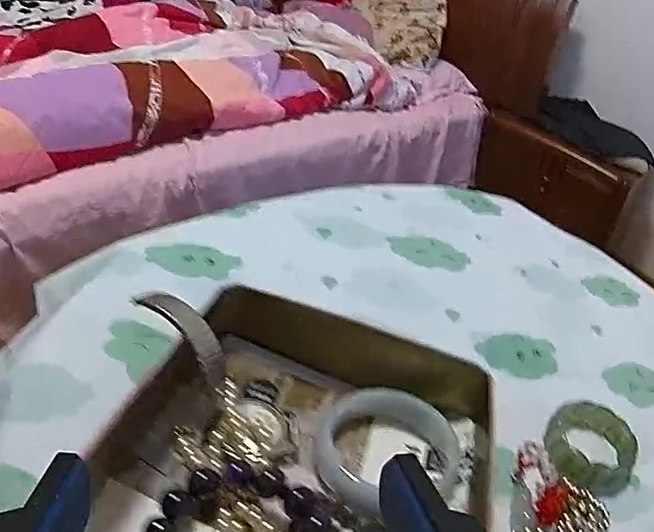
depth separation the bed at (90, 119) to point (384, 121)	21.6 inches
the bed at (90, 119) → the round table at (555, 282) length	29.1 inches
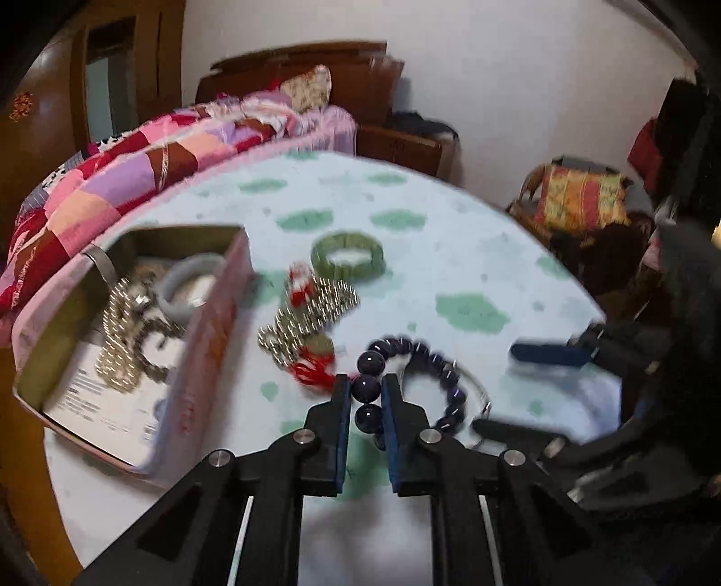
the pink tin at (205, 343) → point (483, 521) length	6.3 inches
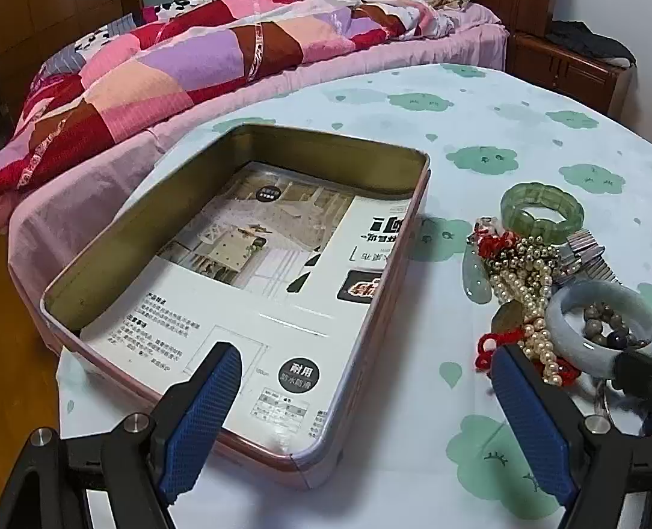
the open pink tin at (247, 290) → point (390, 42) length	47.1 inches
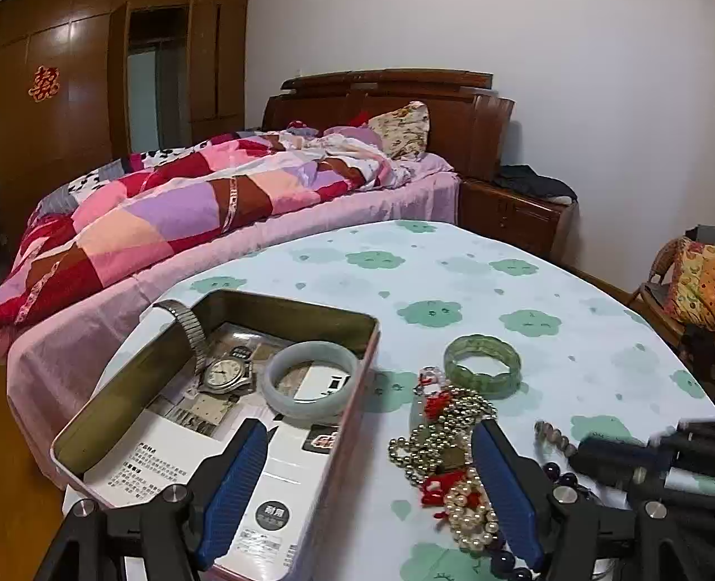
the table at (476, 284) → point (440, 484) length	10.4 inches
